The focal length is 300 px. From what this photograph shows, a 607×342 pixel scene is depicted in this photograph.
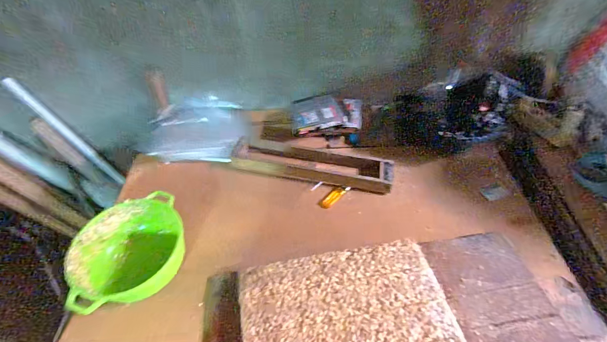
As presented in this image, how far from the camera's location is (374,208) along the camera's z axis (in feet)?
2.440

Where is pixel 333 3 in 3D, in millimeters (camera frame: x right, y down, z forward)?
(85, -477, 863)

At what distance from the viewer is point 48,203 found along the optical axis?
1265 millimetres

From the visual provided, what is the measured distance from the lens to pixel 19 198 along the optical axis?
3.933 ft

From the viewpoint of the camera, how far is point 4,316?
1.480 m

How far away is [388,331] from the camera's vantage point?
0.522 metres

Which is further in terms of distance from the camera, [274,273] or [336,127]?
[336,127]

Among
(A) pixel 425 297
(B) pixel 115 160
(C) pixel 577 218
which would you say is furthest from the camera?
(B) pixel 115 160

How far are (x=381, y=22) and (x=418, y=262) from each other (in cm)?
63.6

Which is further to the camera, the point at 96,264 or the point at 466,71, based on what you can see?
the point at 466,71

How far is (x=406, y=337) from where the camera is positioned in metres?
0.515

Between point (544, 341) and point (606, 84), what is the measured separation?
62.0cm

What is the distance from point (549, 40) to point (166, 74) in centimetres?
105.9

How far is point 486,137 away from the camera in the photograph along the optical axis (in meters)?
0.770

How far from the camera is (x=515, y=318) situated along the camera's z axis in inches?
22.11

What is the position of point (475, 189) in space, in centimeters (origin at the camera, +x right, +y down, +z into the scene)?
(43.1, 4.7, 75.9)

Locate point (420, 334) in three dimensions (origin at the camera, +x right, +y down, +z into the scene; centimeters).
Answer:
(20.0, 27.9, 51.8)

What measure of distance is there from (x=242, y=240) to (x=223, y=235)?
0.048 m

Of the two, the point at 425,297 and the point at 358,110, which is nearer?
the point at 425,297

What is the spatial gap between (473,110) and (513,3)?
25.8 cm

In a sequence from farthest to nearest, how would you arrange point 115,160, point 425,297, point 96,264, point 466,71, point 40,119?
point 115,160 > point 40,119 > point 466,71 > point 96,264 > point 425,297

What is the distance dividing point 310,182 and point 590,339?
62.1 centimetres

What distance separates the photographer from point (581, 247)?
2.217 ft
